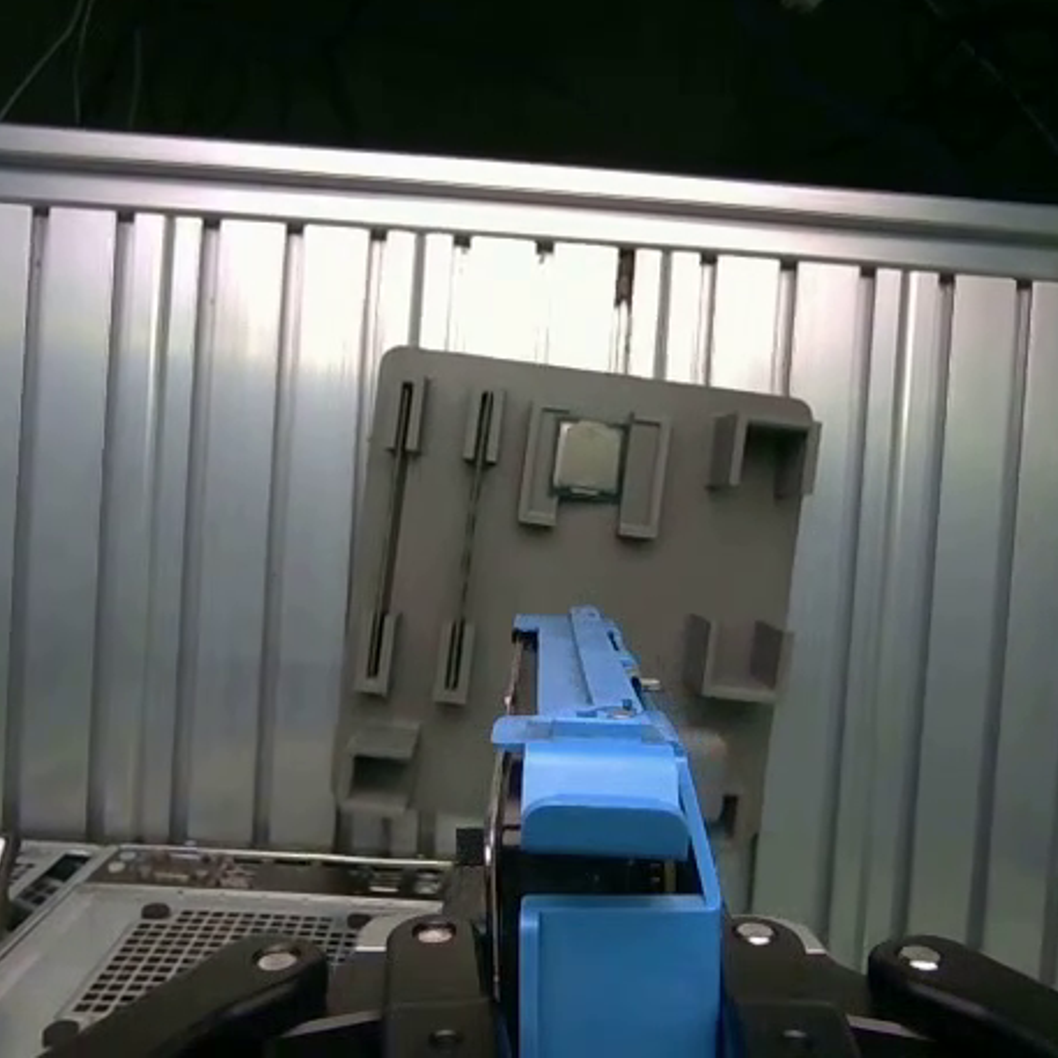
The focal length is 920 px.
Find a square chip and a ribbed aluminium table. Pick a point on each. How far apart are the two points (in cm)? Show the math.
Square chip: pixel (589, 454), depth ≈ 42.5 cm
Ribbed aluminium table: pixel (91, 454), depth ≈ 43.0 cm
Offset across the image ≈ 23.4 cm
Depth offset = 43.0 − 42.5 = 0.5 cm
Distance = √(offset across the image² + depth offset²) = √(23.4² + 0.5²) = 23.4 cm
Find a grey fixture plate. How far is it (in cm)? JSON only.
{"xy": [579, 549], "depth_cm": 43.3}
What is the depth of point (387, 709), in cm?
43.0
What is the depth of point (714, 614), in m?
0.44
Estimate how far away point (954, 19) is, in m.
1.25
